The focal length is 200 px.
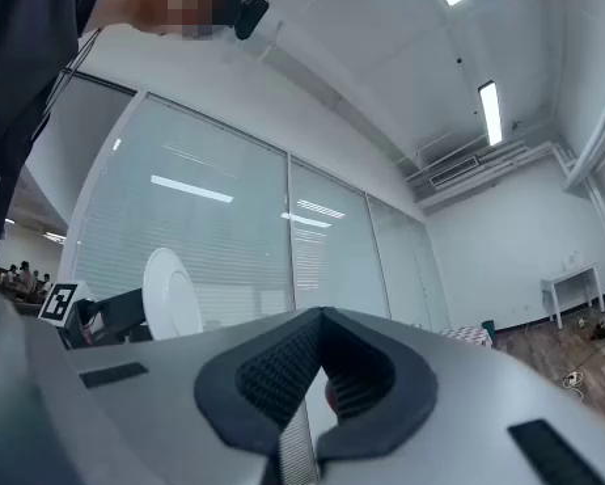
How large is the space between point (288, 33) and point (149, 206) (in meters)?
1.937

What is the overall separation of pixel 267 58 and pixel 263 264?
2.200 meters

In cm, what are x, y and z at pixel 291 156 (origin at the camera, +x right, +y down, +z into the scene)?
(-10.2, -70.1, 153.1)

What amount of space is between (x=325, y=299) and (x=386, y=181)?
2256 millimetres

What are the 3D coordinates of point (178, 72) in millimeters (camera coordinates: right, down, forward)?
(-954, -1186, 1026)

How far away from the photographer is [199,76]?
1.138 m

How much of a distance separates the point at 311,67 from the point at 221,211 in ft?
5.944

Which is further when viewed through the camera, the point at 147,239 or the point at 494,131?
the point at 494,131

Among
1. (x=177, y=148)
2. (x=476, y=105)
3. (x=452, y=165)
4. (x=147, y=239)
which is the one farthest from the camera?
(x=452, y=165)

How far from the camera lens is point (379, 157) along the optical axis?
2905 millimetres

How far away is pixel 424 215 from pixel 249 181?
3.800 metres

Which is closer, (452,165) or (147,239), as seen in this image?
(147,239)

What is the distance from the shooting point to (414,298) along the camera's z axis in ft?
7.341

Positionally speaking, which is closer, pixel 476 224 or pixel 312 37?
pixel 312 37

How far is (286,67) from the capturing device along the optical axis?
68.93 inches

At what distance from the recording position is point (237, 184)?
116.8 cm

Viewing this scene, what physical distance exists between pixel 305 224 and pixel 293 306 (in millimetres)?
573

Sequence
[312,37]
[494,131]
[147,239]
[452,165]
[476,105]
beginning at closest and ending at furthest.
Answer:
[147,239] → [312,37] → [494,131] → [476,105] → [452,165]

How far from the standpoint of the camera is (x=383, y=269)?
194.1 centimetres

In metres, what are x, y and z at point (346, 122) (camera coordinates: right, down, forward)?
(0.617, -1.745, 2.509)

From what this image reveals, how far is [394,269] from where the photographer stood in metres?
2.106

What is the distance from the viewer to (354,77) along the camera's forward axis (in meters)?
1.758

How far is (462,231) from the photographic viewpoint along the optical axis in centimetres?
308.2
